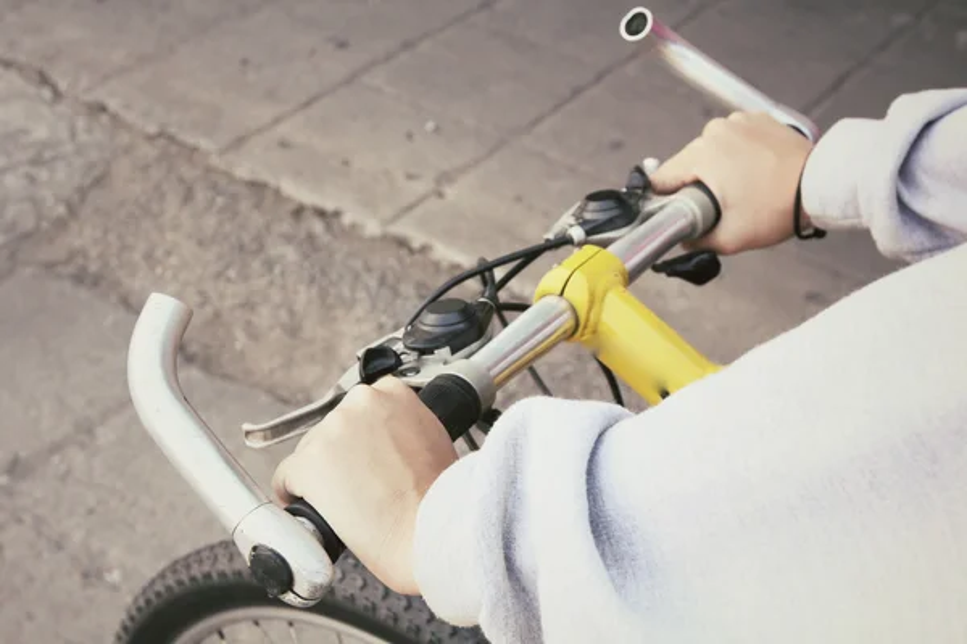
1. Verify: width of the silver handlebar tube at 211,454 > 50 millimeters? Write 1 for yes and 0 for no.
0
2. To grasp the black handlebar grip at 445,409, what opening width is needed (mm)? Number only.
29
